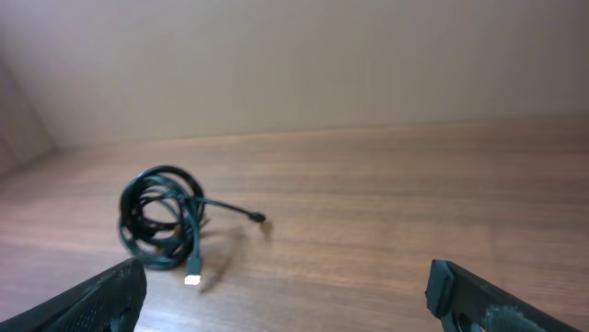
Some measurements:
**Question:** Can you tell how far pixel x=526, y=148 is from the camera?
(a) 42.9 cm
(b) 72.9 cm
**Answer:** (a)

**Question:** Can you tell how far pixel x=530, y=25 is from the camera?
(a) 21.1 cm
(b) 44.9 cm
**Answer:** (b)

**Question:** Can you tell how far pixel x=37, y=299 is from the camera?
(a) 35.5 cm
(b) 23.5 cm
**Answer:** (a)

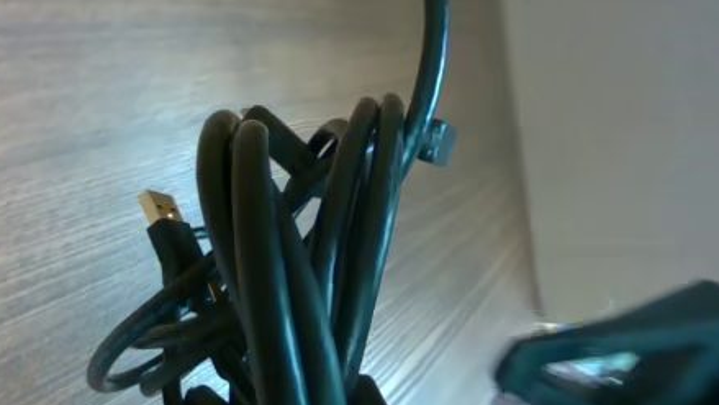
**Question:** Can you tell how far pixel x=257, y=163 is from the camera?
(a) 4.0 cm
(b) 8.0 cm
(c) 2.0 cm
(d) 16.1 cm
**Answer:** (b)

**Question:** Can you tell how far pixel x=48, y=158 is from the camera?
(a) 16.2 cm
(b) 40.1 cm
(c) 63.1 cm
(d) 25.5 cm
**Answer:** (d)

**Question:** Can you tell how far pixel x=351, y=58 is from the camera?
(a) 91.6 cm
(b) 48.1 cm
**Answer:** (b)

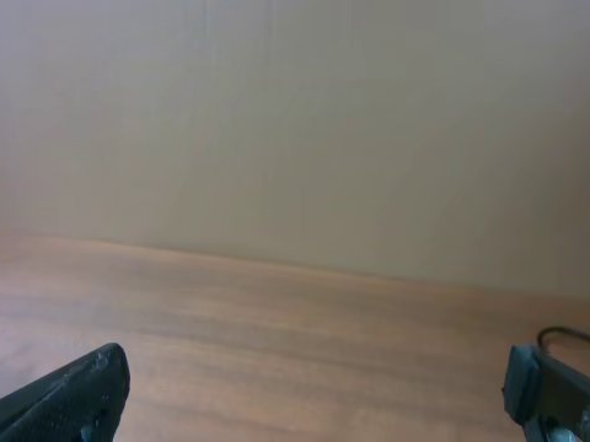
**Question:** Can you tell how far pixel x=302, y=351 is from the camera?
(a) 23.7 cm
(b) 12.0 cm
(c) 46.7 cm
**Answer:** (c)

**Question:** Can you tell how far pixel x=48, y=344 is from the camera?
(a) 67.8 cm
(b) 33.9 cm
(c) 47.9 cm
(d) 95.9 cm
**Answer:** (c)

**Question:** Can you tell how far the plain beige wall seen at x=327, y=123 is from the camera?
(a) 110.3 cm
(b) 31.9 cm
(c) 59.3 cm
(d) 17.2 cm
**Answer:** (c)

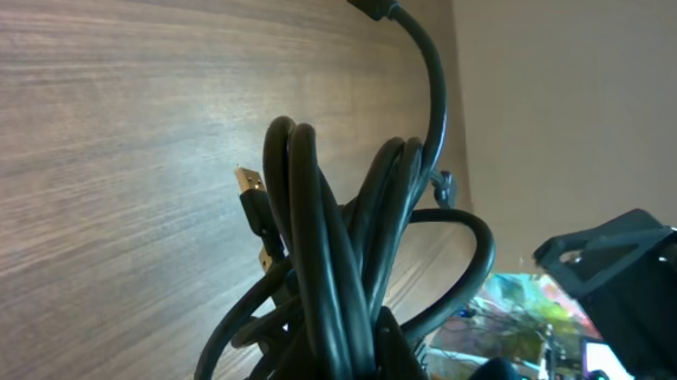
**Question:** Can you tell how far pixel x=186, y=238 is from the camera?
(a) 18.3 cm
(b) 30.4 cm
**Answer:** (b)

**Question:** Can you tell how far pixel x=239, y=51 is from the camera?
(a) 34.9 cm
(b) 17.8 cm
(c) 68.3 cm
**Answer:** (a)

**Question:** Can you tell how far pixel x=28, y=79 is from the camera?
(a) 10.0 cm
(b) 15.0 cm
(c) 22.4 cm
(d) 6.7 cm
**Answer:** (c)

